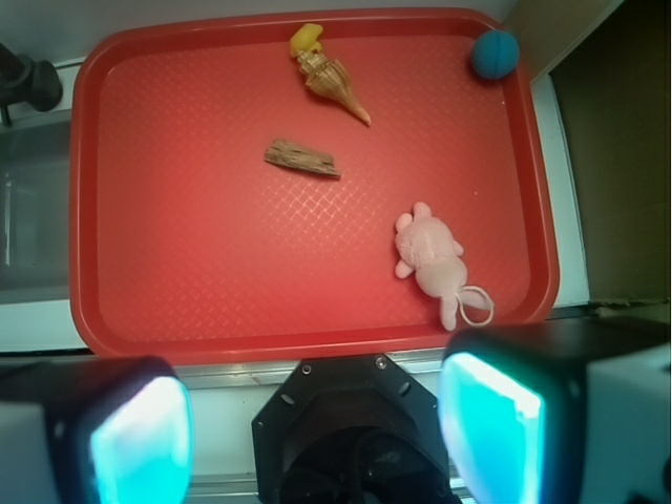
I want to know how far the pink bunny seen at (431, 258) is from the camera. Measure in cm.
29.3 centimetres
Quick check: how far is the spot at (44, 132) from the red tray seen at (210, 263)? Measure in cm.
22.6 centimetres
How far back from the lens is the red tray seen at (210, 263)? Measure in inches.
12.3 inches
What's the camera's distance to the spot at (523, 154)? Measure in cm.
31.6 centimetres
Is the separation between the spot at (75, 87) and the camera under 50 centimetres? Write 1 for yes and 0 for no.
1
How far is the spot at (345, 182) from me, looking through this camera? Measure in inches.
12.6 inches
